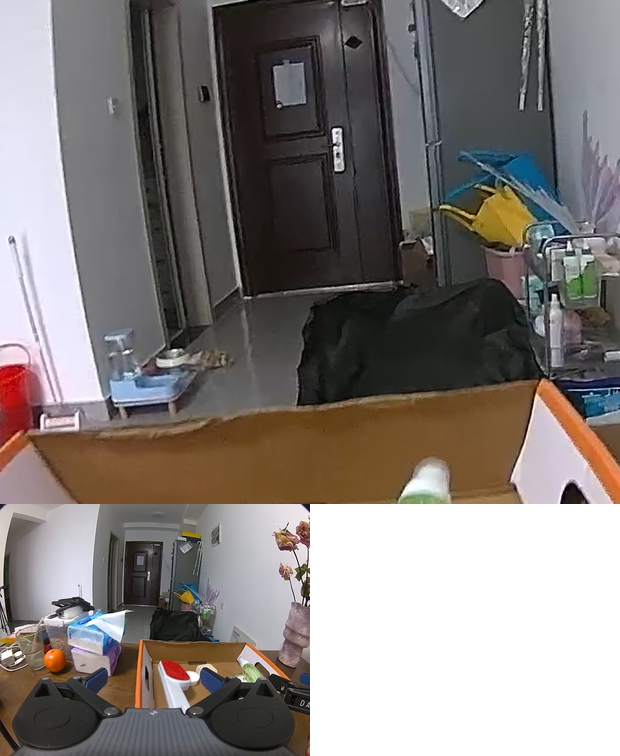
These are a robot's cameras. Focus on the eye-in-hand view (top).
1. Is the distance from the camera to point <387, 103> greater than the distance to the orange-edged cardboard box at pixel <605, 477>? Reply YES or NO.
YES
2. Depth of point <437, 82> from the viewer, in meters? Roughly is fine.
2.83
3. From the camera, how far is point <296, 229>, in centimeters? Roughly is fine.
480
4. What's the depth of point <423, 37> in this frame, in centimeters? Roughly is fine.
282
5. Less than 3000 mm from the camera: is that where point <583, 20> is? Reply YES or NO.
YES
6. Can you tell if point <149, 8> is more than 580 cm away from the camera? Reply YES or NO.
NO
